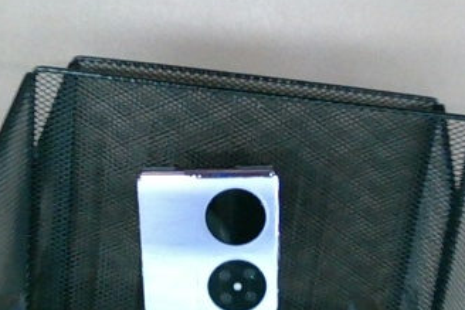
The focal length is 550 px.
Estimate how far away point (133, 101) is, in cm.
36.0
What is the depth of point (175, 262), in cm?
29.6
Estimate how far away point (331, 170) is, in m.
0.368
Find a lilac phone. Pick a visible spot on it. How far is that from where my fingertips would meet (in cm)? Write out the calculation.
Where the fingertips would meet: at (191, 309), depth: about 16.4 cm
Lilac phone: at (207, 245), depth: about 29.3 cm
Ahead = object depth - fingertip depth = 29.3 - 16.4 = 12.9 cm
Right of the fingertips: about 0.0 cm
Down from the fingertips: about 1.3 cm
Straight-line distance = sqrt(ahead^2 + right^2 + down^2) = sqrt(12.9^2 + 0.0^2 + 1.3^2) = 13.0 cm
